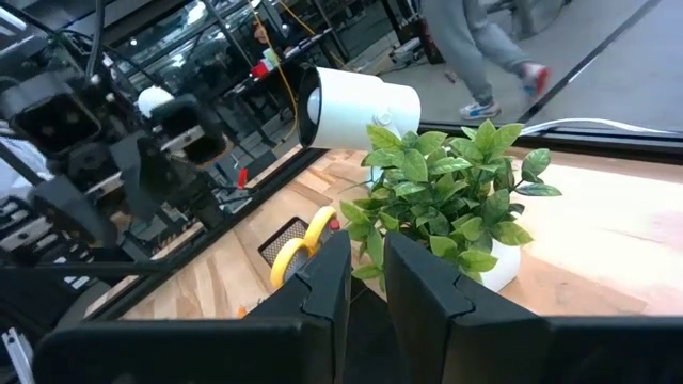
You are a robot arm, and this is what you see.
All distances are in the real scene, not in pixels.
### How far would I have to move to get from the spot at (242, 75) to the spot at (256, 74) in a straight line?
42 cm

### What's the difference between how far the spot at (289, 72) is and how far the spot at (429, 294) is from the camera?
408 cm

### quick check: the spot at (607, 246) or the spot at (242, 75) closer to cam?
The spot at (607, 246)

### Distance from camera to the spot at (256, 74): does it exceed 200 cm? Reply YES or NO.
YES

